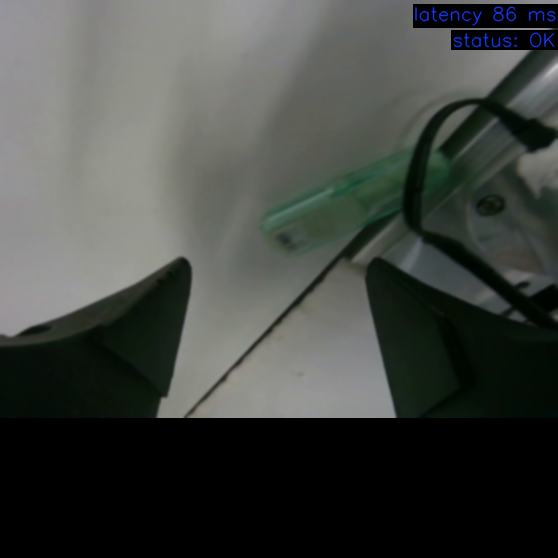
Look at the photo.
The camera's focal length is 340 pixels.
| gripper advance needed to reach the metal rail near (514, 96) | 1 inch. |
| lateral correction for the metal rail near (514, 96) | Right. |
